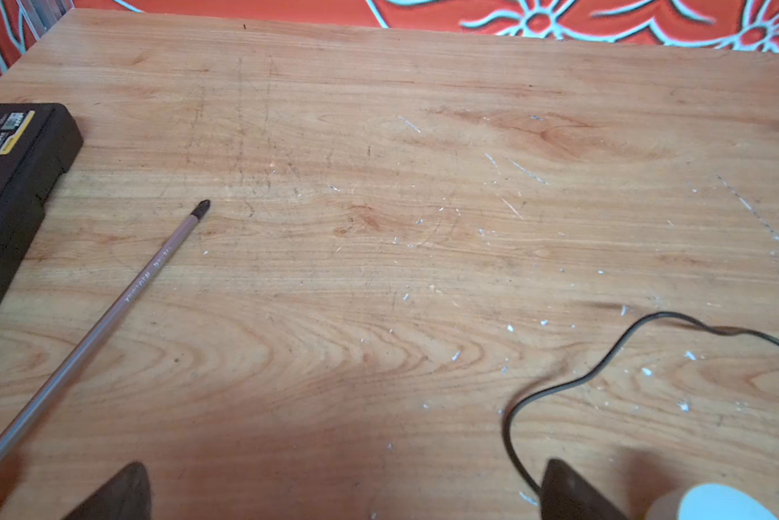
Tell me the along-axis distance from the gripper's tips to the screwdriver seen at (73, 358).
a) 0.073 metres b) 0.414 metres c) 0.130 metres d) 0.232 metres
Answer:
a
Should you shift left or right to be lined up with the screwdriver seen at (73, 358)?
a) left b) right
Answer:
a
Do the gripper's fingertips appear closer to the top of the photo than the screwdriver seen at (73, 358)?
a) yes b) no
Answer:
b
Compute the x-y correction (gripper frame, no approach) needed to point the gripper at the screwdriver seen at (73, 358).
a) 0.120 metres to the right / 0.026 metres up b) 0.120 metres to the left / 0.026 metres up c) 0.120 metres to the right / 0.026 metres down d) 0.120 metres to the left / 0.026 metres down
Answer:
d
